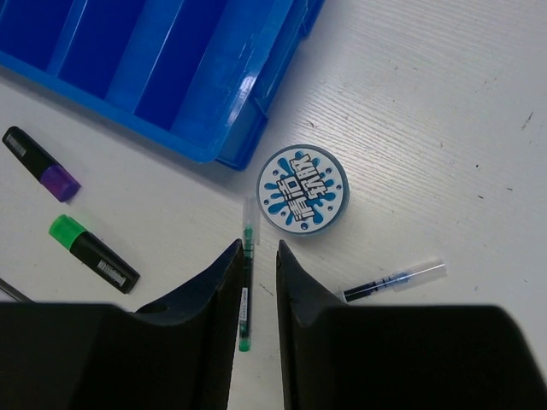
What's the depth of pixel (362, 266) in this frame? About 28.7 centimeters
Tell me the distance from the viewpoint to pixel (285, 201). About 23.2 centimeters
Could you check which is nearer to the camera, pixel (133, 272) or pixel (481, 161)? Pixel (481, 161)
distance camera pixel (261, 231) About 30.7 centimeters
Can you tell how far pixel (243, 213) is from the camera? About 30.7 centimeters
Say the depth of pixel (473, 73). About 27.0 centimeters
